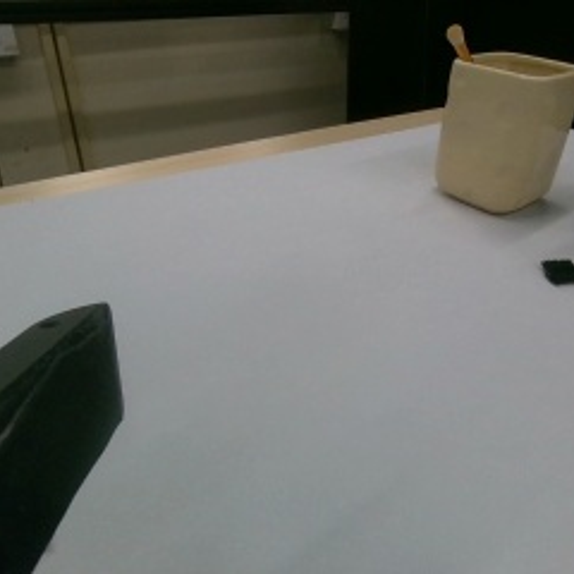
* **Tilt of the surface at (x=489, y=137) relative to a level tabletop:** 90°
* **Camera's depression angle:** 34°
